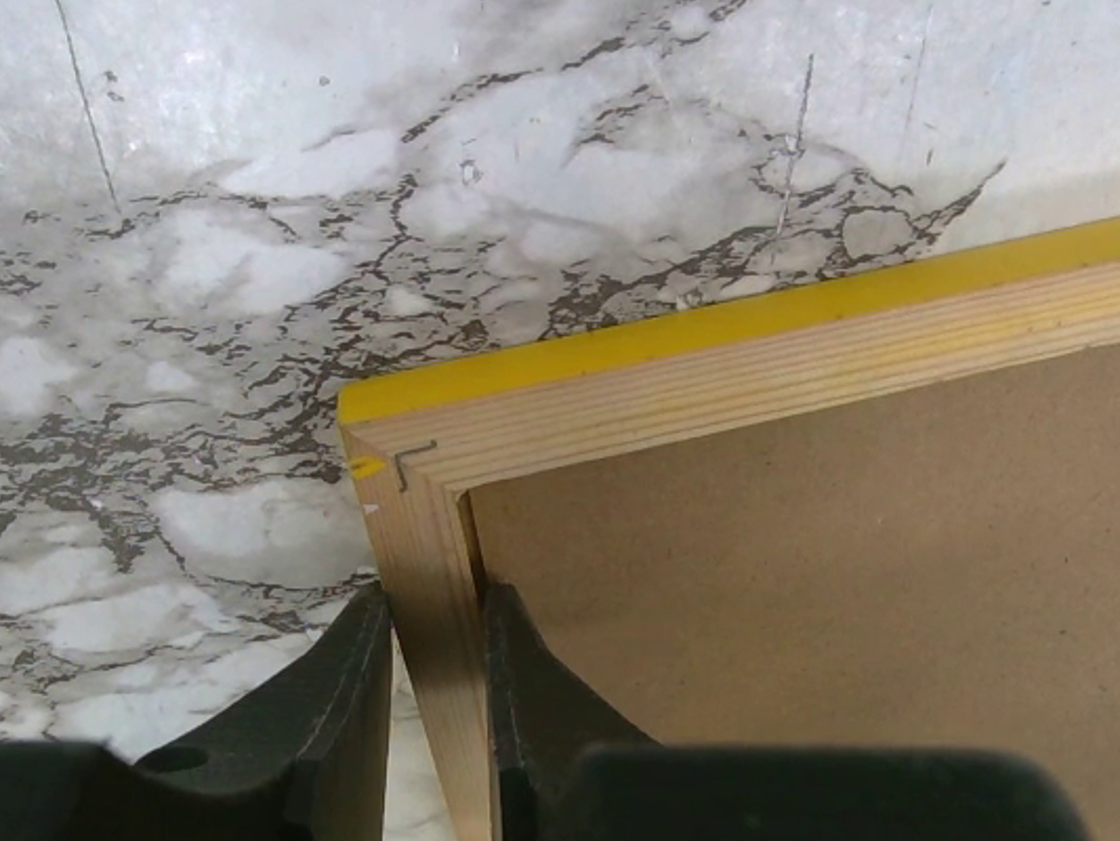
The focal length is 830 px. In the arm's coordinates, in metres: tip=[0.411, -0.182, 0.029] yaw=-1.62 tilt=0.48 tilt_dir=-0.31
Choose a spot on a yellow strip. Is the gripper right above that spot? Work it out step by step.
Yellow strip: at (1062, 251)
Where the gripper would land: (435, 570)
Offset right in the image ≈ 0.106 m
Offset up in the image ≈ 0.059 m
Image right, in the arm's axes = (cos(yaw), sin(yaw)) = (cos(-1.62), sin(-1.62)) = (-0.049, -0.999)
Image up, in the arm's axes = (-sin(yaw), cos(yaw)) = (0.999, -0.049)
Move = offset right × image right + offset up × image up = 0.106 × (-0.049, -0.999) + 0.059 × (0.999, -0.049) = (0.054, -0.109) m
New position = tip + move = (0.411, -0.182) + (0.054, -0.109) = (0.465, -0.291) m
Length of the move = √(0.054² + (-0.109)²) = 0.122 m
Lined up (within 0.02 m)? 0.122 ≥ 0.02, so no
